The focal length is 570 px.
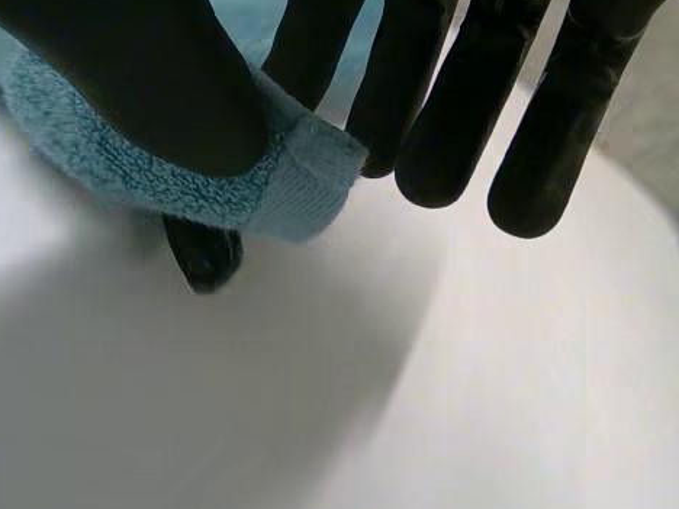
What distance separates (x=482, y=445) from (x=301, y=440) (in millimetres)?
71

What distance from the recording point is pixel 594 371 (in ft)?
0.89

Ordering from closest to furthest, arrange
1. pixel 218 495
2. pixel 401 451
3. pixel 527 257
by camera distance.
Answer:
pixel 218 495 < pixel 401 451 < pixel 527 257

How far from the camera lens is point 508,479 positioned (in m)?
0.19

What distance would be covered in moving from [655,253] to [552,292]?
238mm

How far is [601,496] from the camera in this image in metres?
0.21

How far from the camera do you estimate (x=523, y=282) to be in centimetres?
28.4

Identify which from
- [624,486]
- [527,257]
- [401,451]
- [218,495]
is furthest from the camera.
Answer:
[527,257]

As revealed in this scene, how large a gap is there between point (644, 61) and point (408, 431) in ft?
1.76

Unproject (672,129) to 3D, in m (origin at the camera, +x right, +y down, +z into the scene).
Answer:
(0.343, -0.129, 0.573)

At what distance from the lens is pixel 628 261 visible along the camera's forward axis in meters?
0.42

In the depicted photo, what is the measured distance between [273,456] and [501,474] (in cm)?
8.5

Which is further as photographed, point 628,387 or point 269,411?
point 628,387

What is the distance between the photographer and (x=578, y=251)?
36.4cm

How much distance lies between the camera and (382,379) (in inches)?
7.06

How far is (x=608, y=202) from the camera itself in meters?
0.49

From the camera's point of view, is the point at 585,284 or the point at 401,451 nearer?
the point at 401,451

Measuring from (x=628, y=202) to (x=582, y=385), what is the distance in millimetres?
350

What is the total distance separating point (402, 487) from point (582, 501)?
0.288 ft

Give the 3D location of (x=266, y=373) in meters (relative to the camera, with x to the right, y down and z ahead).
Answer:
(-0.019, 0.031, 0.155)

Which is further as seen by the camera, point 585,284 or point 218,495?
point 585,284

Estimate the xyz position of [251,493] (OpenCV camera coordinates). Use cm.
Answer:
(-2.0, 5.4, 13.3)

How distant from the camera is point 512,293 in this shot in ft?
0.88
